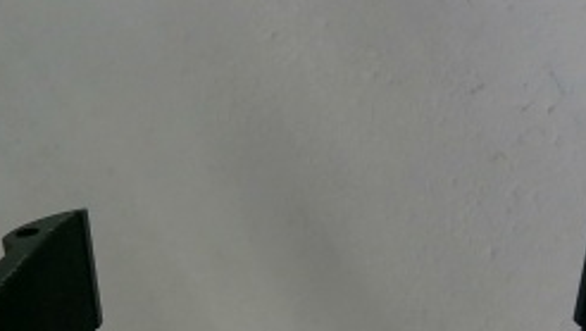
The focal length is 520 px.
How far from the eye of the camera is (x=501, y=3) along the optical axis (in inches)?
7.76

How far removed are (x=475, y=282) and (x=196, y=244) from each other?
0.110 meters

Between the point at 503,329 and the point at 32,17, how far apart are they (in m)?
0.215

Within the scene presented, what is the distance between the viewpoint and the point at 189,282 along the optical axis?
19.7 centimetres

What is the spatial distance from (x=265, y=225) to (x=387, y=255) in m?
0.049

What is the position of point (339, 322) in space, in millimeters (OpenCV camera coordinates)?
(18, 62, 201)

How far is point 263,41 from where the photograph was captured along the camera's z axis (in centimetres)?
19.3

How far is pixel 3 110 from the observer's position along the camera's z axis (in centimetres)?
19.0

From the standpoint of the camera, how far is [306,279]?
0.199 meters

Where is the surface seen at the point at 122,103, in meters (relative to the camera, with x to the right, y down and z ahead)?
(-0.063, -0.023, 0.192)

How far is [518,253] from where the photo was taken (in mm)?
203

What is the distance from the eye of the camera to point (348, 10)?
19.4 centimetres

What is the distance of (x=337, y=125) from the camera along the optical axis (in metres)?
0.196

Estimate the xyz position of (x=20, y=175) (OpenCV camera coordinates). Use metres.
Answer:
(-0.102, 0.004, 0.191)

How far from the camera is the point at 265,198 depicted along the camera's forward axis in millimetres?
196

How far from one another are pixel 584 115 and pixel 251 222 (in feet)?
0.439

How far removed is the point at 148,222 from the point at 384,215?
0.090 metres

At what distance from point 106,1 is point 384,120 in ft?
0.364
